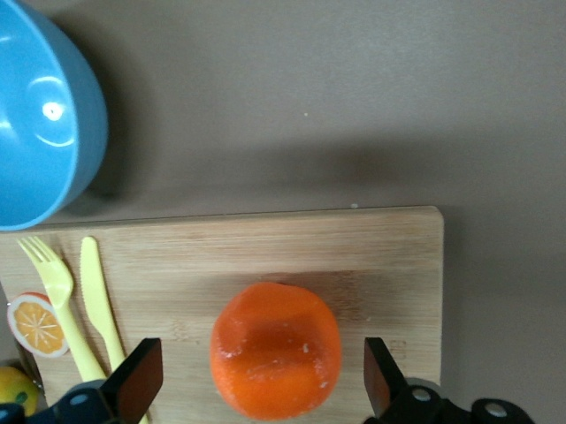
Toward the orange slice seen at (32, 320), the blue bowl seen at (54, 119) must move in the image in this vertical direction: down.
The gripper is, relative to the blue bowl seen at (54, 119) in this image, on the right.
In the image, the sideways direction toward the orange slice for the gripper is left.
